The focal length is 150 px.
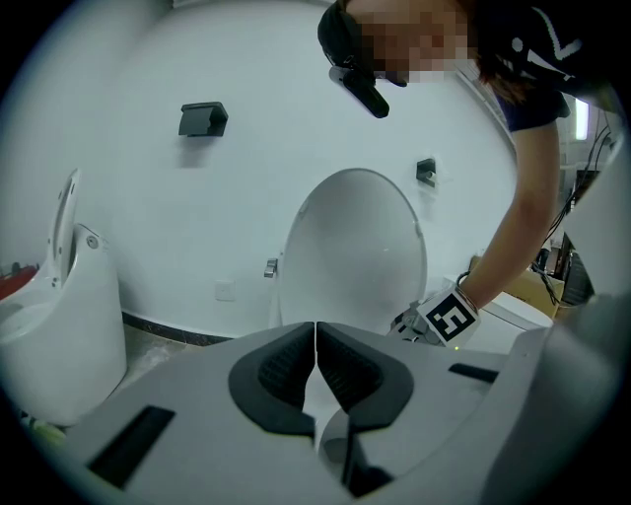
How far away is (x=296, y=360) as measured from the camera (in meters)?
0.08

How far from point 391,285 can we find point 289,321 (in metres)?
0.26

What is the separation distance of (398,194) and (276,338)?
42.0 cm

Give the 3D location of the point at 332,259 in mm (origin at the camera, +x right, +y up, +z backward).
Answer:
(35, -20, -317)

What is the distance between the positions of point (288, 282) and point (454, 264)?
1311 mm

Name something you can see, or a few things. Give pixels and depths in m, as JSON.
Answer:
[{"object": "raised lid", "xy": [357, 252], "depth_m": 0.330}]

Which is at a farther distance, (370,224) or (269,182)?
(269,182)

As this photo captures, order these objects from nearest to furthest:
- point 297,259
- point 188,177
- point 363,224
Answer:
point 297,259
point 363,224
point 188,177

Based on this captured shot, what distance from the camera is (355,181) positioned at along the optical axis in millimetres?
332

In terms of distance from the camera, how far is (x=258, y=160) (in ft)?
1.80

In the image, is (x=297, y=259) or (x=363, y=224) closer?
(x=297, y=259)

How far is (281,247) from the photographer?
62.6 cm

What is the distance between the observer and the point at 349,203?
0.33m

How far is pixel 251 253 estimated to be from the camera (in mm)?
606

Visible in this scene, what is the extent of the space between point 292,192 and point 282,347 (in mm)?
611

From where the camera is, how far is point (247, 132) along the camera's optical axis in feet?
1.69

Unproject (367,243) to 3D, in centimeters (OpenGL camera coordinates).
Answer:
(11.8, 1.8, -33.5)

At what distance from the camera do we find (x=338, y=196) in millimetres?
323
